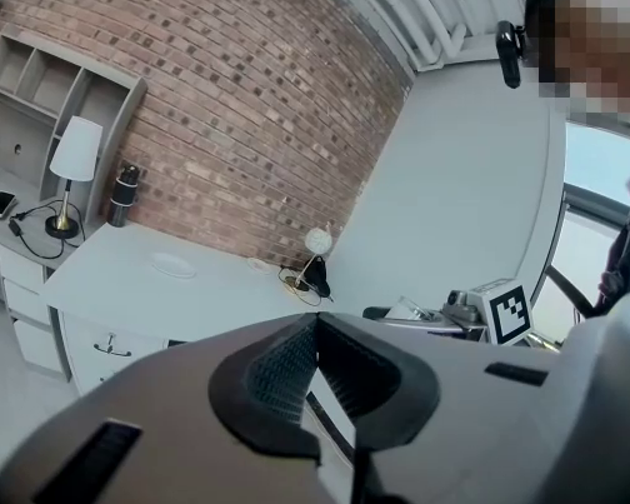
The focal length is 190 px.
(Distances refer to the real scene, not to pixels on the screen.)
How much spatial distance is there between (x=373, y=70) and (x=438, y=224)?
3.733 feet

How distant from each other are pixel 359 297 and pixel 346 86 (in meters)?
1.333

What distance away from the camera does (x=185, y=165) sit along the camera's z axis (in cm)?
69.7

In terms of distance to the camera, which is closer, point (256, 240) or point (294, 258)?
point (256, 240)

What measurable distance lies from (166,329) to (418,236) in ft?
3.847

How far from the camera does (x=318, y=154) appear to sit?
1.015 metres

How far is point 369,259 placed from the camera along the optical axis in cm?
119.0

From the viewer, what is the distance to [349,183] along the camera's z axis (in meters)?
1.229

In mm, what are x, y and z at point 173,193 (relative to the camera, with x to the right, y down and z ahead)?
(-656, -251, 720)

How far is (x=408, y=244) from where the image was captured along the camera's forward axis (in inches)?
40.93

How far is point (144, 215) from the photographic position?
688mm

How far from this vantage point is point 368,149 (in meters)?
1.191

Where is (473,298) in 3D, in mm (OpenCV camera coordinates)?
(189, 62, 190)

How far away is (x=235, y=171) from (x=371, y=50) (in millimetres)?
1270

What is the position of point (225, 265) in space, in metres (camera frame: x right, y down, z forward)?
(-0.429, 0.074, 0.869)

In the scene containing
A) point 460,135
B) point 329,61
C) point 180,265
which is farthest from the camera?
point 460,135

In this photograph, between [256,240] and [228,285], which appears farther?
[256,240]

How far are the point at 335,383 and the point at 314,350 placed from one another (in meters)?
0.022

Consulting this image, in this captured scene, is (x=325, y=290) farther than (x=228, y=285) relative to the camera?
Yes

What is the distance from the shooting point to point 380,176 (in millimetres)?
1247

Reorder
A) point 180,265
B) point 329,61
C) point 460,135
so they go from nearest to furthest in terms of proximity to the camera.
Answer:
point 180,265 < point 329,61 < point 460,135

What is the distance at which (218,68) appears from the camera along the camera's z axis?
1.806ft

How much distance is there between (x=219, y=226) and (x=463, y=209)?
1.304 m
